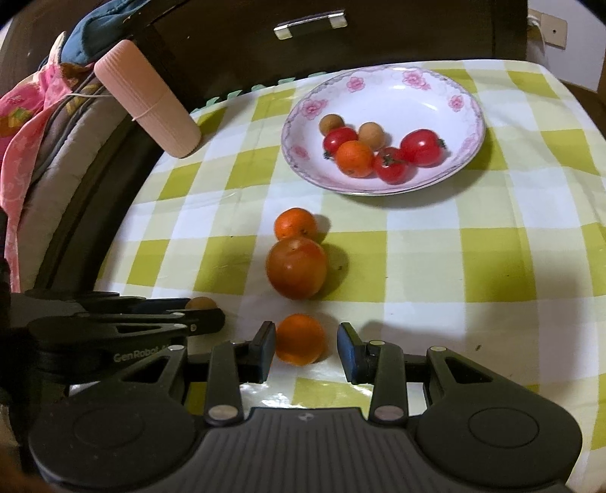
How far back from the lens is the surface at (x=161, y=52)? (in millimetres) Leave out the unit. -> 311
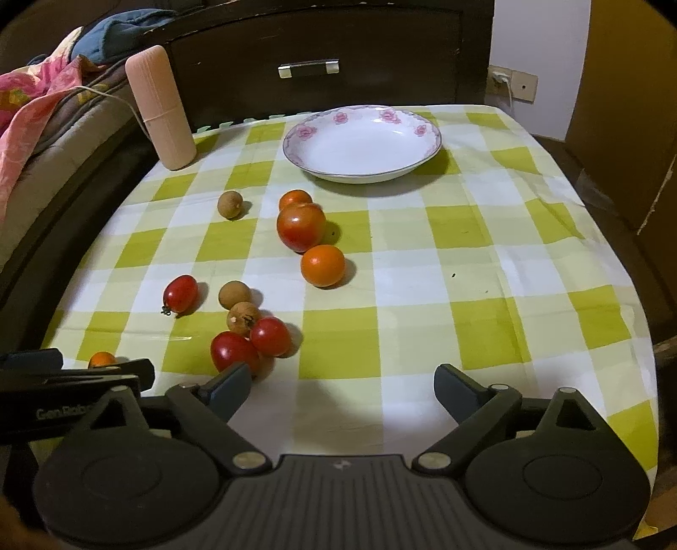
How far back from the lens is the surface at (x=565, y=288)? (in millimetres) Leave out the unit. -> 223
